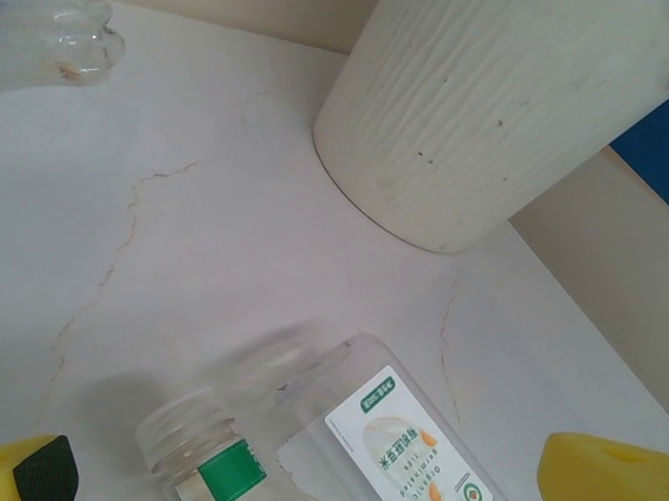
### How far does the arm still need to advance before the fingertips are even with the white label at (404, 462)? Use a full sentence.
Along where the gripper points, the separation between its tips and the white label at (404, 462) is 0.099 meters.

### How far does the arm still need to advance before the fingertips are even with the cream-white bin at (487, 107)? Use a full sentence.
Along where the gripper points, the separation between its tips and the cream-white bin at (487, 107) is 0.288 meters.

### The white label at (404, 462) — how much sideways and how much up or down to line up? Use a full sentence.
The end effector points straight at the white label at (404, 462) after shifting 0.050 meters right and 0.106 meters down.

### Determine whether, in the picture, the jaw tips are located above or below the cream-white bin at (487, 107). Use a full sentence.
The jaw tips appear below the cream-white bin at (487, 107) in the picture.

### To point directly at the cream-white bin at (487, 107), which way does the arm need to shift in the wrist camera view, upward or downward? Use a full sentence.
In the wrist camera frame, the gripper points at the cream-white bin at (487, 107) by going up.

